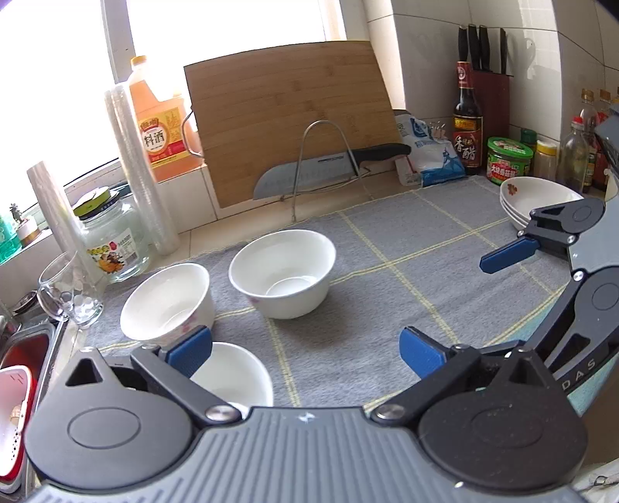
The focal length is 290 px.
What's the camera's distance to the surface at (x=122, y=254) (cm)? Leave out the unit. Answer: 39.2
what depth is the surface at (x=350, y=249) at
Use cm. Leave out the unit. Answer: 38.0
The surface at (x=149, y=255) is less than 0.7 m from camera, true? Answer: yes
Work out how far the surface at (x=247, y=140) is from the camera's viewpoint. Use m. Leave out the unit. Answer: 0.419
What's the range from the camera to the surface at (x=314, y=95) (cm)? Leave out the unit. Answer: 43.4
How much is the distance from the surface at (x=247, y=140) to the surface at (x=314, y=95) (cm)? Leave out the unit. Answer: 14.1
